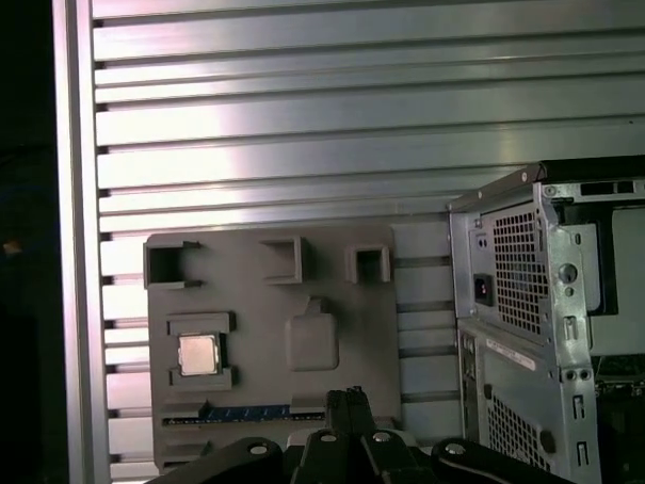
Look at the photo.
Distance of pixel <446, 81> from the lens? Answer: 387 mm
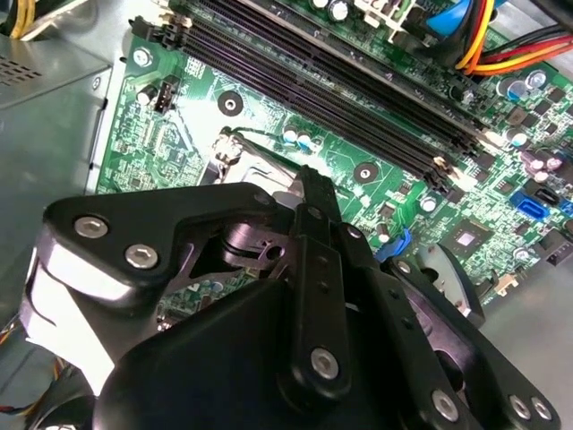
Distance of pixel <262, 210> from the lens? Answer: 109 mm
